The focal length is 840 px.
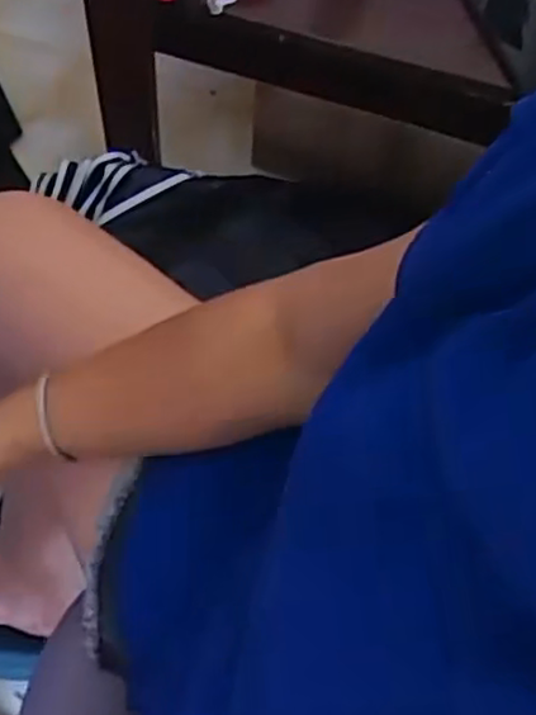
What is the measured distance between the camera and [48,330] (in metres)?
0.638

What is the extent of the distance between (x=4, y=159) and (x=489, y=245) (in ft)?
3.310

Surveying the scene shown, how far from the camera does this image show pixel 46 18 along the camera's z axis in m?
1.221

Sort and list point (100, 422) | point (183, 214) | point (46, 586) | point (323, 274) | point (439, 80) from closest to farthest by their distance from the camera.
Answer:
point (323, 274), point (100, 422), point (439, 80), point (46, 586), point (183, 214)

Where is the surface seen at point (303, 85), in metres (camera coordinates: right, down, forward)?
(0.034, -0.258, 0.777)

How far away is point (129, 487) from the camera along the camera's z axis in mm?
553

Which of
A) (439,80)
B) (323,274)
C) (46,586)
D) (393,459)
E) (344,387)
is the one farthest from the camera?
(46,586)

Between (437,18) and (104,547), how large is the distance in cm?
52.4

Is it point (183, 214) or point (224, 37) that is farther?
point (183, 214)

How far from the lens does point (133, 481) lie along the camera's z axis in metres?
0.552

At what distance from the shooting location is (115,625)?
1.877 feet

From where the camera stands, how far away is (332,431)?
338mm

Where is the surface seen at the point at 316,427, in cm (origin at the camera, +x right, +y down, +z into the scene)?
(1.9, 2.8, 35.4)

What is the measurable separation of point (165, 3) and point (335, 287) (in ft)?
1.229

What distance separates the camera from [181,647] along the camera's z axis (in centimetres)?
47.9

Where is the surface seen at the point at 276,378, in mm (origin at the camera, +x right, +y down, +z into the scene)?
(4, 11, 474)

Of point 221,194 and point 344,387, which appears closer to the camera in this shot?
point 344,387

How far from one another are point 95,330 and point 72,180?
1.268 feet

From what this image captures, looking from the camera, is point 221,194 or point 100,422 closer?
point 100,422

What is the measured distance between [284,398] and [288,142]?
71.4 centimetres

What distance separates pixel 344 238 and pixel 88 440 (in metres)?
0.519

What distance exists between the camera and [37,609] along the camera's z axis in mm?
843

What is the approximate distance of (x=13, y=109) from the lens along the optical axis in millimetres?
1204
